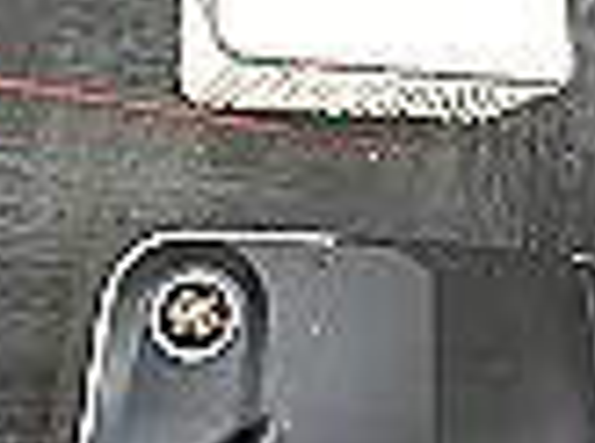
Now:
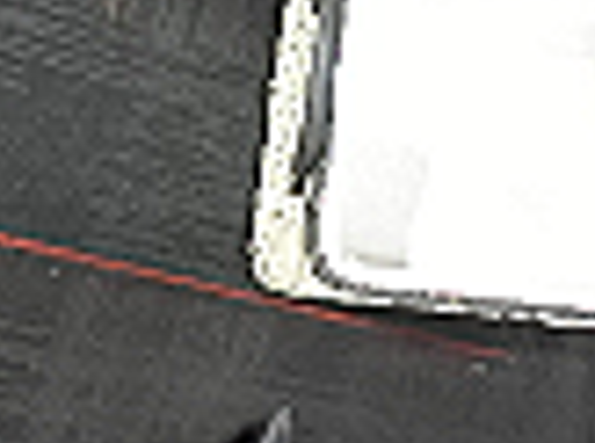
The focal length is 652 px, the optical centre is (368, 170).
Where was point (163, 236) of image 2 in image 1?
[109, 71]
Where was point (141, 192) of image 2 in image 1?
[88, 39]
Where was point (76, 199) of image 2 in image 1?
[38, 46]
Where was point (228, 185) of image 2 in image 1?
[155, 31]
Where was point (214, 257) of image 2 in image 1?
[151, 85]
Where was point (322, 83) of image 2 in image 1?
out of view
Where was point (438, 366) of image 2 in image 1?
[339, 157]
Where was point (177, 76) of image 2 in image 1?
out of view
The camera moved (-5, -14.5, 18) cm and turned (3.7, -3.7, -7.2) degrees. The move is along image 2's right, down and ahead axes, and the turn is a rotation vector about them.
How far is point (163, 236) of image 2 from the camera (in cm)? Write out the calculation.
In image 1: (109, 71)
Lens distortion: small
Without the rotation = (109, 71) rotated by (-3.7, 3.7, 7.2) degrees = (170, 87)
Disparity in y = 87 - 236 = -149 px
Pixels from centre = 87 - 170 = -83 px
Depth = (focal length * move down - pixels from centre * move ahead) / disparity = (652 * (-14.5) - (-83) * 18) / (-149) = (-9454 - (-1494)) / (-149) = -7960 / (-149) = 53.4 cm
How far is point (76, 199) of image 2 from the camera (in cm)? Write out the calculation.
In image 1: (38, 46)
Lens distortion: small
Without the rotation = (38, 46) rotated by (-3.7, 3.7, 7.2) degrees = (107, 56)
Disparity in y = 56 - 199 = -143 px
Pixels from centre = 56 - 170 = -114 px
Depth = (focal length * move down - pixels from centre * move ahead) / disparity = (652 * (-14.5) - (-114) * 18) / (-143) = (-9454 - (-2052)) / (-143) = -7402 / (-143) = 51.8 cm
